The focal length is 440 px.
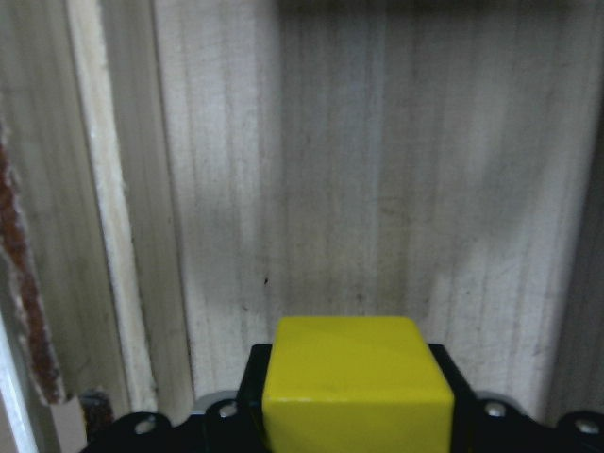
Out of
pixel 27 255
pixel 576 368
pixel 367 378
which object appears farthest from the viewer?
pixel 576 368

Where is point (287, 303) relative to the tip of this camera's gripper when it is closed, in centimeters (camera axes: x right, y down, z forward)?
(-2.0, -0.8, 1.5)

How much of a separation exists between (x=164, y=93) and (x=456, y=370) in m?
0.13

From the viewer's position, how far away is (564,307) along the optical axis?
176 millimetres

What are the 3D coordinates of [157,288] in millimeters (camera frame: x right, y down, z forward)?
(-51, 21, 146)

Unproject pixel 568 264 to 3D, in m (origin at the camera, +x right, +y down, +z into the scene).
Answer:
(0.100, 0.015, 0.170)

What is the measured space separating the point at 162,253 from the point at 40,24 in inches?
3.06

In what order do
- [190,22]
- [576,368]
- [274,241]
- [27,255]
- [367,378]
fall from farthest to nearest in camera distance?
1. [576,368]
2. [274,241]
3. [190,22]
4. [367,378]
5. [27,255]

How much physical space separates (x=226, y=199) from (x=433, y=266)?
0.269 ft

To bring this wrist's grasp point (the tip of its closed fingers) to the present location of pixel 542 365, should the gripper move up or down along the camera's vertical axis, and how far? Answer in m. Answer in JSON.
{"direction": "down", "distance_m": 0.020}

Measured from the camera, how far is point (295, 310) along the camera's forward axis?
0.17 m

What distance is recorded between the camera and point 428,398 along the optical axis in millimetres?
112

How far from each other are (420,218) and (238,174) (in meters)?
0.07

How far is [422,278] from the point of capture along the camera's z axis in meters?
0.17

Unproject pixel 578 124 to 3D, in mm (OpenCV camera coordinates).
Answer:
(94, -35, 153)

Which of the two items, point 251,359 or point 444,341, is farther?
point 444,341

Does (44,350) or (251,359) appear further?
(251,359)

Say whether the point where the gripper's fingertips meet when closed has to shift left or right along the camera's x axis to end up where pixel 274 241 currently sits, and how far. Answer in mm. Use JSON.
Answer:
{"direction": "left", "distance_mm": 25}

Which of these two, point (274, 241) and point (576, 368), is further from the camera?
point (576, 368)

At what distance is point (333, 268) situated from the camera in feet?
0.56

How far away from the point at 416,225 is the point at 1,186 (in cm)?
12.7

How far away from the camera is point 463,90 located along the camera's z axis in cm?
14.9

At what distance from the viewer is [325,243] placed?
16.6 centimetres

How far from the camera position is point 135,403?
0.14 m

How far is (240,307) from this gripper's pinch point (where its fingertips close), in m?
0.04

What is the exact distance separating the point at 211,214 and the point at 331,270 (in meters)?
0.05

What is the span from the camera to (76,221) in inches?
4.31
